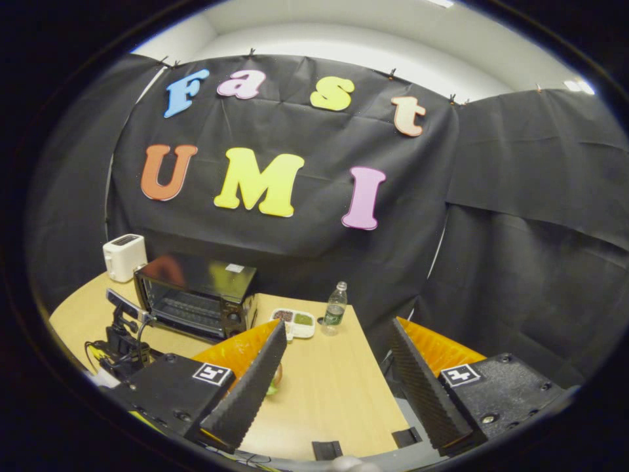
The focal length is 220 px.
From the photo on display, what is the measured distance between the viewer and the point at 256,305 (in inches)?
27.88

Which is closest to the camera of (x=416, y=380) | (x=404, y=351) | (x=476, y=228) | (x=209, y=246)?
(x=416, y=380)

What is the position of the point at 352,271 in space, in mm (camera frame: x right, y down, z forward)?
(164, 174, 898)

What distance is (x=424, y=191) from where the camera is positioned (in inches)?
33.91

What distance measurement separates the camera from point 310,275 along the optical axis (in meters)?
0.887

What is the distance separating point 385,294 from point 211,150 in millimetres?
1083

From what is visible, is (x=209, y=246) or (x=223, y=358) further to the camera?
(x=209, y=246)

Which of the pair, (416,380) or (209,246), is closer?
(416,380)

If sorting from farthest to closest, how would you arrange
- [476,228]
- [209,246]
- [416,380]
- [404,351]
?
[209,246] > [476,228] > [404,351] > [416,380]

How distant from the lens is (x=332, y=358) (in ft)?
1.656

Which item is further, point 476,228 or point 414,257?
point 414,257

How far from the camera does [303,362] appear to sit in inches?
18.67

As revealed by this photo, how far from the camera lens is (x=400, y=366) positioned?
100 mm

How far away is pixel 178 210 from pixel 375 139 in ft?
2.980

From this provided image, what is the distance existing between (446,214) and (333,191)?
0.562 meters

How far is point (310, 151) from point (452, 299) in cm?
93.4

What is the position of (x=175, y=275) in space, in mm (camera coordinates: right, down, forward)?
(-383, 118, 473)

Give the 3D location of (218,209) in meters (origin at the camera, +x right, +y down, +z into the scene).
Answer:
(-0.409, -0.128, 0.823)

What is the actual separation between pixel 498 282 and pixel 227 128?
128.8 centimetres

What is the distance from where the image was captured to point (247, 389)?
0.066 meters

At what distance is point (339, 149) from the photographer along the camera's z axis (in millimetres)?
813

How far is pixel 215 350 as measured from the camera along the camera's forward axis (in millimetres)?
95

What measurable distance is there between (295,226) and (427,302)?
0.746 meters
